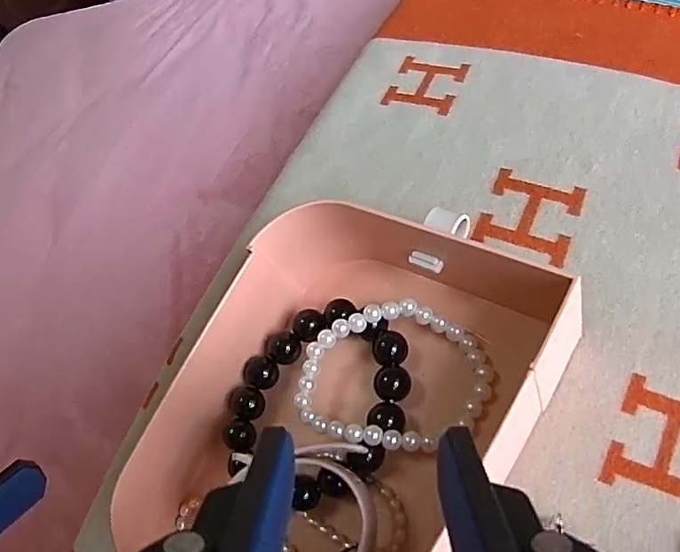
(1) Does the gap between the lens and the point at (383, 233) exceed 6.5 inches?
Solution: yes
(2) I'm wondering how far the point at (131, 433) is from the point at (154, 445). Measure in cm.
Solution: Estimated: 7.3 centimeters.
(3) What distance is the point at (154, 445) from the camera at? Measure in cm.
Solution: Its depth is about 21.4 centimeters.
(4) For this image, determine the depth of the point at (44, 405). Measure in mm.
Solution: Somewhere near 501 millimeters.
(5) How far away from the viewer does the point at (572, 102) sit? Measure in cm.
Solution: The point at (572, 102) sits about 25.9 centimeters away.
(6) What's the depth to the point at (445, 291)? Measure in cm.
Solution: It's roughly 23.0 centimeters from the lens.
